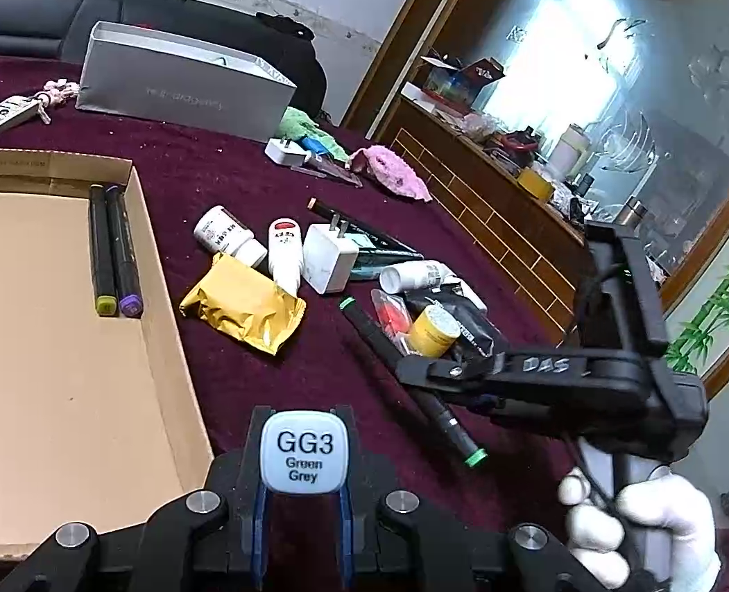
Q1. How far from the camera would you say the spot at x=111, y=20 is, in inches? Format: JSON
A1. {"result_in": 39.2}

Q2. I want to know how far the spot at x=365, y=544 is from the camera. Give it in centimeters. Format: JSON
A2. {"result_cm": 6.7}

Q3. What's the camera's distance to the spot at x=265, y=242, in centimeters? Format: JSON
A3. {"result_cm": 38.5}

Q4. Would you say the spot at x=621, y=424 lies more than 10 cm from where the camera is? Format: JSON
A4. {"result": true}

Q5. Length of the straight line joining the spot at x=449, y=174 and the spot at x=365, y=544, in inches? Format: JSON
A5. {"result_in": 53.0}

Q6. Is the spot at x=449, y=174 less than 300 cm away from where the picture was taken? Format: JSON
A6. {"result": true}

